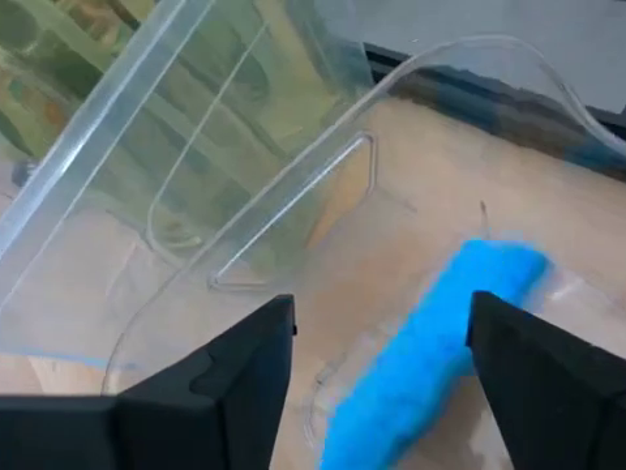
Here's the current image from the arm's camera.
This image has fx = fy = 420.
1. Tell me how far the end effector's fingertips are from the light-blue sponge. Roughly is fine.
3 inches
